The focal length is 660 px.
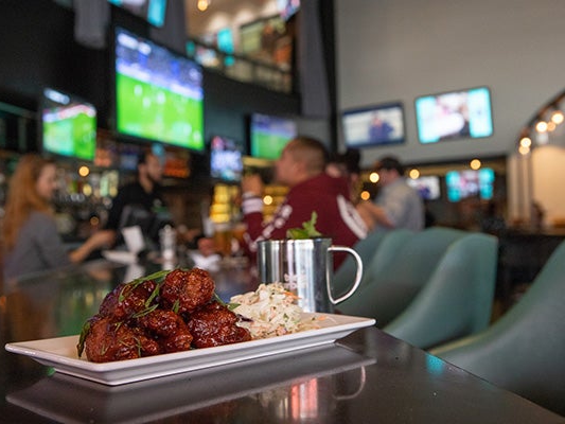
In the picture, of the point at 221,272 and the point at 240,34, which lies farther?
the point at 240,34

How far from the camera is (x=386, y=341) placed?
0.86 meters

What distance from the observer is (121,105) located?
4.81 m

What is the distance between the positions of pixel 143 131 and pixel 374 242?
9.13 feet

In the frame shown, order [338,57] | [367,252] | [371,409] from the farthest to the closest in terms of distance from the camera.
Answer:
[338,57] → [367,252] → [371,409]

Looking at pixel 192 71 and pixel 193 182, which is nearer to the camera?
pixel 192 71

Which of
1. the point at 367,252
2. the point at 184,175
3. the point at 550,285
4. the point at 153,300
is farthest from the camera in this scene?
the point at 184,175

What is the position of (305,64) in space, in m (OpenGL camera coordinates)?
(0.36, 2.28, -10.13)

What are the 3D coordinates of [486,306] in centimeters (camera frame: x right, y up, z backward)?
(57, -26, -184)

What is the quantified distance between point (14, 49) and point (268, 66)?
17.3 ft

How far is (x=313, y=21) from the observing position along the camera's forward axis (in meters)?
10.2

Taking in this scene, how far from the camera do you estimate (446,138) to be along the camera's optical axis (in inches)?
405

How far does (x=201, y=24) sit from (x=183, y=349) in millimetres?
11200

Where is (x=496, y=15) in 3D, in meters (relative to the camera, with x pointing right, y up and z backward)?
(3.26, 2.99, -10.05)

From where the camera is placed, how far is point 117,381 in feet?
2.02

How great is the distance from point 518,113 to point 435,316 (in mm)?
8881

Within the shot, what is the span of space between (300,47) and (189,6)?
1.99 m

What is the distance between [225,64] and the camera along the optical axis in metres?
8.95

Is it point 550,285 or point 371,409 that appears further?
point 550,285

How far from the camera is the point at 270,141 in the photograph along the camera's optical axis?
31.2ft

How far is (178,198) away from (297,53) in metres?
3.66

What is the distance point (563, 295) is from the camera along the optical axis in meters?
1.28

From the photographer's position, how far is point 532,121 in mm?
7702
